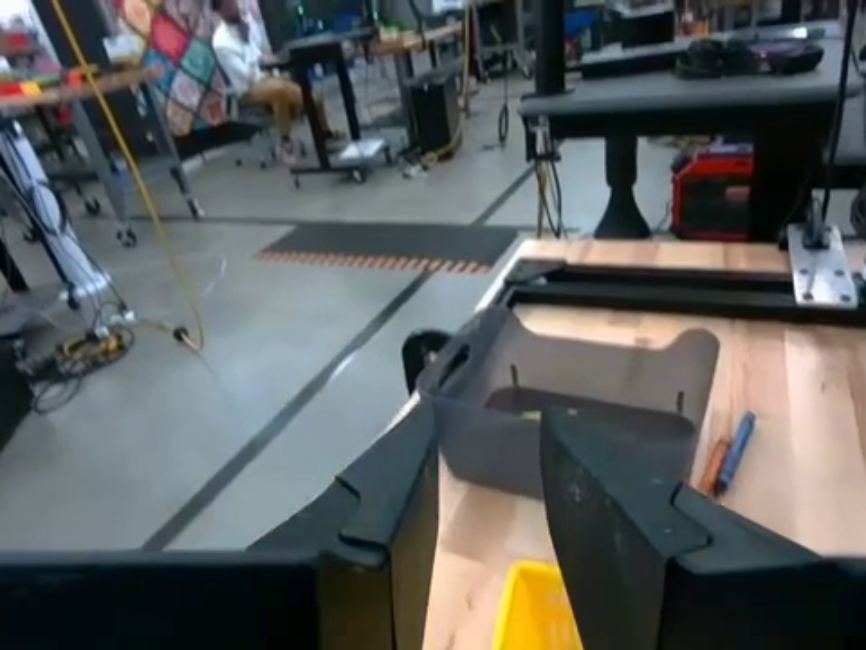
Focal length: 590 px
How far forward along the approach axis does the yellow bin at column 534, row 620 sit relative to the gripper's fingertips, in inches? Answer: 5.8 inches.
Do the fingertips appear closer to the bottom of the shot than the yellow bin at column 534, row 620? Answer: No.
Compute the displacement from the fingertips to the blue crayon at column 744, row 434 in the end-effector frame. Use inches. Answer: Right 8.6 inches, down 6.6 inches, forward 11.4 inches.
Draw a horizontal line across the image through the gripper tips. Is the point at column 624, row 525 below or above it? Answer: Below.
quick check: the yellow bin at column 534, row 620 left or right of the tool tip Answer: Right.
